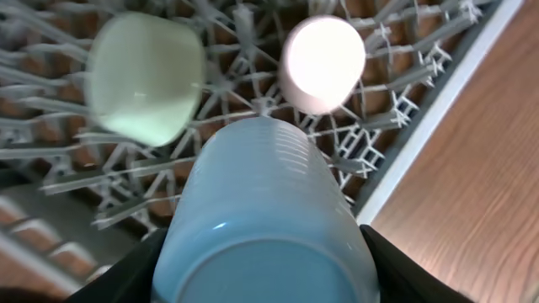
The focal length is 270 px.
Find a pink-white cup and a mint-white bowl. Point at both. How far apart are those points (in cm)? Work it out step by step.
Pink-white cup: pixel (322, 62), depth ~ 19.7 cm
Mint-white bowl: pixel (147, 76), depth ~ 20.1 cm
Gap across the image ~ 12.9 cm
Depth gap = 20.1 - 19.7 = 0.4 cm
Total distance = sqrt(gap across the image**2 + depth gap**2) = sqrt(12.9**2 + 0.4**2) = 12.9 cm
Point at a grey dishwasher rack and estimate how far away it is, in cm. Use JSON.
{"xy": [394, 119], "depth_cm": 29.2}
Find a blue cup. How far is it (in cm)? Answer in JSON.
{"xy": [265, 209], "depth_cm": 6.8}
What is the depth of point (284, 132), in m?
0.12
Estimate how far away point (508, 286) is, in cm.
32.7
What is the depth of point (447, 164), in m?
0.32
